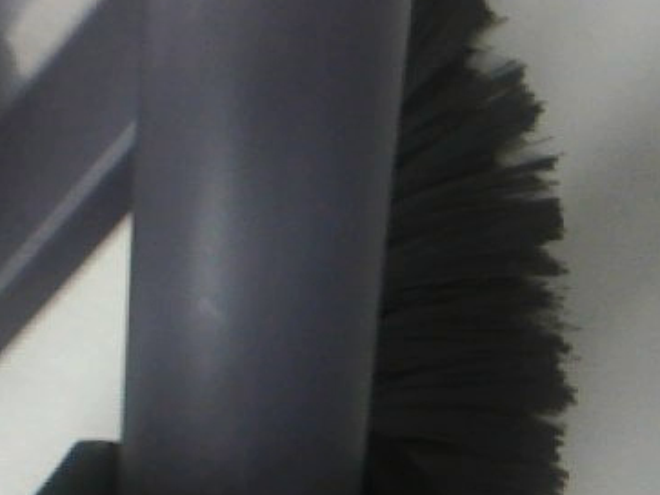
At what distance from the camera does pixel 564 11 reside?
6.41 inches

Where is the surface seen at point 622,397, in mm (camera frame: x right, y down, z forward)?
(52, 27, 170)

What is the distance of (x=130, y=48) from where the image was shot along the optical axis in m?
0.165

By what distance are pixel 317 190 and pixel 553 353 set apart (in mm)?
93

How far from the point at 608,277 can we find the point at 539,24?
0.046 m

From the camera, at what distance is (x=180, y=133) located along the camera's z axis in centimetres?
8.9

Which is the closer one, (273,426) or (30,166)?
(273,426)

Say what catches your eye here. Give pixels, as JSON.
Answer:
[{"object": "stiff black bristles", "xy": [466, 319]}]

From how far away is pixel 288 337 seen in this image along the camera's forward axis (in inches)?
3.52

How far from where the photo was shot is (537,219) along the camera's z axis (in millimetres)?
166

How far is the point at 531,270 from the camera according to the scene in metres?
0.166

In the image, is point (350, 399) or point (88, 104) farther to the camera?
point (88, 104)

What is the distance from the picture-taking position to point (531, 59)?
0.164m

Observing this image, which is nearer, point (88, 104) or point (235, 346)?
point (235, 346)

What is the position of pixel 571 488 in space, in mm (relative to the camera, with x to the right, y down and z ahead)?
(44, 44, 172)

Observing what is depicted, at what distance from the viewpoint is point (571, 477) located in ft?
0.563
